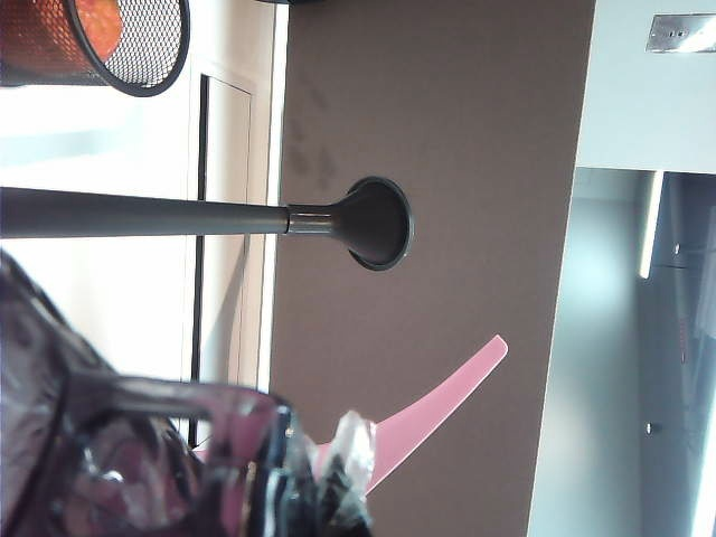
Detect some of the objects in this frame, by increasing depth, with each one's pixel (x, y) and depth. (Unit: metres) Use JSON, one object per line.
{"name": "orange ball", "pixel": [36, 36], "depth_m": 0.249}
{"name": "black mesh cup", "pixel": [133, 47], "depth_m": 0.296}
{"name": "pink plastic handle", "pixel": [397, 436], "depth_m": 0.395}

